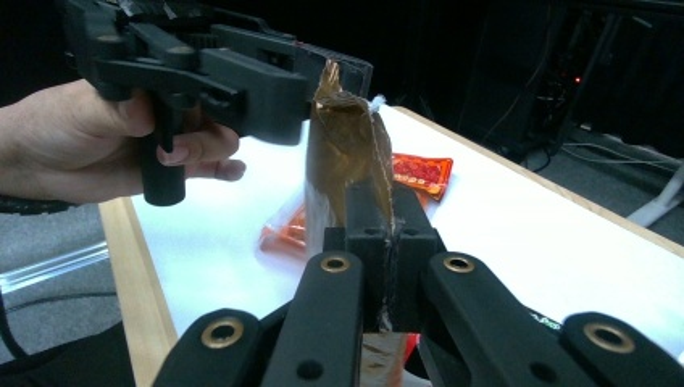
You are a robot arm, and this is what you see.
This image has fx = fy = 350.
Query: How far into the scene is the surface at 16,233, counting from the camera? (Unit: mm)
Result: Approx. 1323 mm.
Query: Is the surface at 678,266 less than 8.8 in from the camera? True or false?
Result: False.
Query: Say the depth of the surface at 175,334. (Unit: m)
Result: Approx. 0.317 m.
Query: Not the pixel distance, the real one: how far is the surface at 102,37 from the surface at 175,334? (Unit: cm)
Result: Approx. 27.9 cm.
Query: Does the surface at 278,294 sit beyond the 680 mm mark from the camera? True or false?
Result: False.
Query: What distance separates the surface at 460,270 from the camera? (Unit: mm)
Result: Approx. 71 mm.
